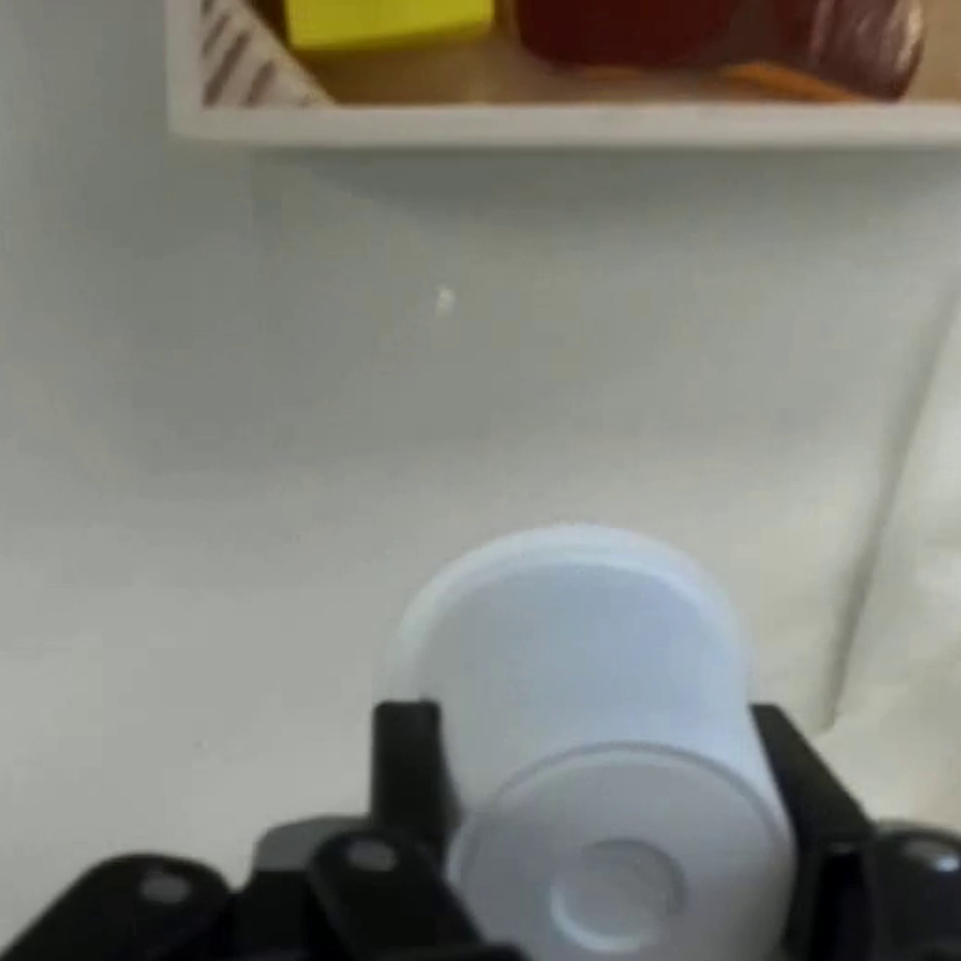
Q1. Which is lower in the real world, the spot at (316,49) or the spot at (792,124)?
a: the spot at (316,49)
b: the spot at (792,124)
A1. a

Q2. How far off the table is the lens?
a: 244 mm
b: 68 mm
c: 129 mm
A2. a

